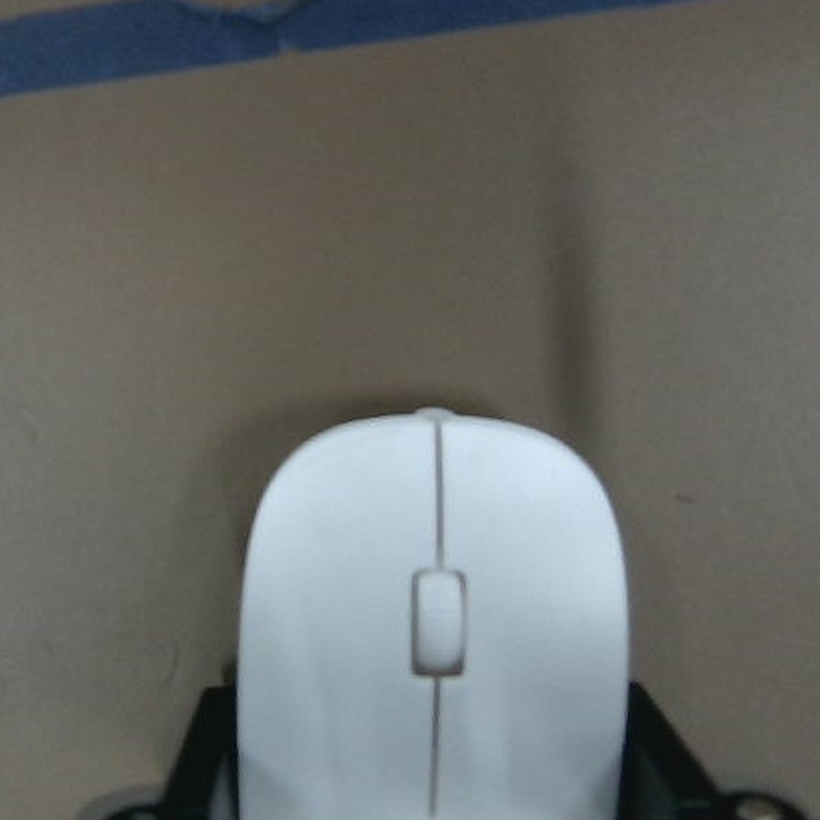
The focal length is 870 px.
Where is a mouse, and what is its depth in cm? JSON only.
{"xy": [433, 664], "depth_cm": 12.7}
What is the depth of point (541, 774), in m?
0.128
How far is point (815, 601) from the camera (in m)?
0.150
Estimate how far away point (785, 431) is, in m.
0.141
